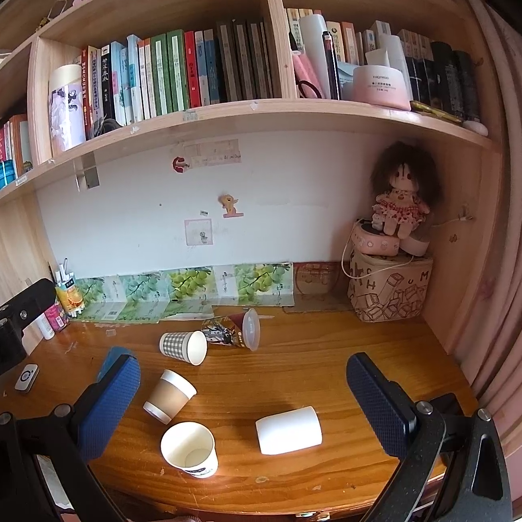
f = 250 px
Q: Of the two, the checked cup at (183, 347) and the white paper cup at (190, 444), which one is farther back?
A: The checked cup
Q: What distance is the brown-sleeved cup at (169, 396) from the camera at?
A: 36.8cm
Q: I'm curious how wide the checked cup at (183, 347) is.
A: 5.8cm
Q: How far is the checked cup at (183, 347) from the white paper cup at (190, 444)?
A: 19.8cm
